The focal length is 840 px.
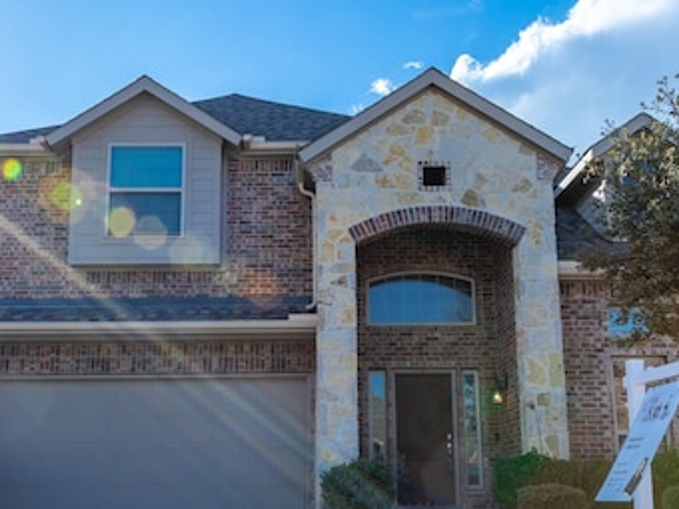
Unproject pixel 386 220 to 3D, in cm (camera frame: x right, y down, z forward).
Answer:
(64, -46, 1165)

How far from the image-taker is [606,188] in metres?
9.70

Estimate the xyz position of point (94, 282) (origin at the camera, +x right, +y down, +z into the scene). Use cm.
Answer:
(-365, 42, 1245)

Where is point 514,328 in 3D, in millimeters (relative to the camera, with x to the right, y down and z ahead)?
(2403, 1024, 11679)

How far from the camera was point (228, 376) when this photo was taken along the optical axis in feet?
39.2

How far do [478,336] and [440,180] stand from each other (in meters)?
2.47

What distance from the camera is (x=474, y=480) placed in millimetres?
12238

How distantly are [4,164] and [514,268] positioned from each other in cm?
788

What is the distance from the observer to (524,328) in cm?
1136

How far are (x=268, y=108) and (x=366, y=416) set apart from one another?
6325 millimetres

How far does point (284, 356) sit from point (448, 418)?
8.63 ft

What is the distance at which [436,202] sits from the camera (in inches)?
462

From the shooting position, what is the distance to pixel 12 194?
42.2ft

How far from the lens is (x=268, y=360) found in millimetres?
11982

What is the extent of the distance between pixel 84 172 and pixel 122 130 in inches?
34.1

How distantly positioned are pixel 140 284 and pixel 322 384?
3358 mm

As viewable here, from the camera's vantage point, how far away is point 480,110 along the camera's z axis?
39.6 feet

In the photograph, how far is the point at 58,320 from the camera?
11599mm
